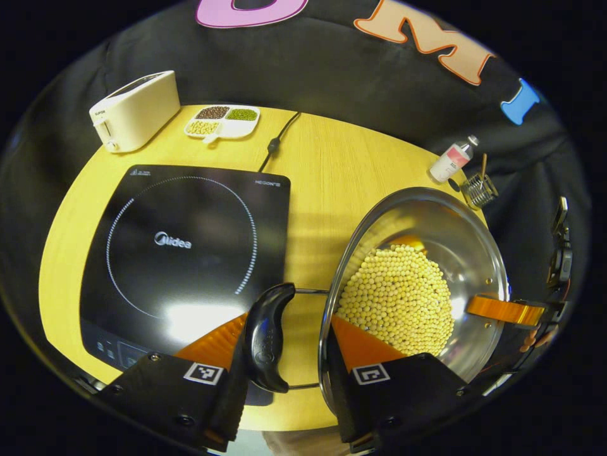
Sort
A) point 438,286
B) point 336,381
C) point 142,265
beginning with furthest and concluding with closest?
point 438,286
point 142,265
point 336,381

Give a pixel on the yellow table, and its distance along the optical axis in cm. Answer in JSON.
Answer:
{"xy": [339, 158], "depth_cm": 38.1}

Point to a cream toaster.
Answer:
(134, 111)

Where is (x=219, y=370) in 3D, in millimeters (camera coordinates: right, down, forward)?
(-34, 68, 59)

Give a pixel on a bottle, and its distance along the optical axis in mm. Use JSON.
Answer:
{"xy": [453, 159], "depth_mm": 347}

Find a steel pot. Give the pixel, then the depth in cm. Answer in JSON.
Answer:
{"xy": [453, 240], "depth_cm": 20.0}

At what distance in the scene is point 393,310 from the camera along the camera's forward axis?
0.18 meters

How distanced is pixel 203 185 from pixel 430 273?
30.8 centimetres

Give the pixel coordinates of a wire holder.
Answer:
[478,190]

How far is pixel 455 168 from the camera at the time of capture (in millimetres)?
361

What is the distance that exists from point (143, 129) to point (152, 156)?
0.08m

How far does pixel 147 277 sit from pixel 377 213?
0.23 m

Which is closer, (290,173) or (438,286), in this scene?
(438,286)

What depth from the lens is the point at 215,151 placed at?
32.5 centimetres

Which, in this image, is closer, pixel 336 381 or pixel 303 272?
pixel 336 381

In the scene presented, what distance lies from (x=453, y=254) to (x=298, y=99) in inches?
18.58

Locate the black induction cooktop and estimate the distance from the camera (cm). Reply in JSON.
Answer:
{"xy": [181, 247], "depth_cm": 18.4}

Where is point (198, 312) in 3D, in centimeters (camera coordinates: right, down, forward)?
(-10.0, 9.3, 15.9)

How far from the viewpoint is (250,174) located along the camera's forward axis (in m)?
0.25

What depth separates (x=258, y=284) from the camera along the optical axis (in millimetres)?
191

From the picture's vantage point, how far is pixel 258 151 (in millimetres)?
345

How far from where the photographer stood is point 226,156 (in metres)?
0.33

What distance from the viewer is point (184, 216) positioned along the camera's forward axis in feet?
0.66
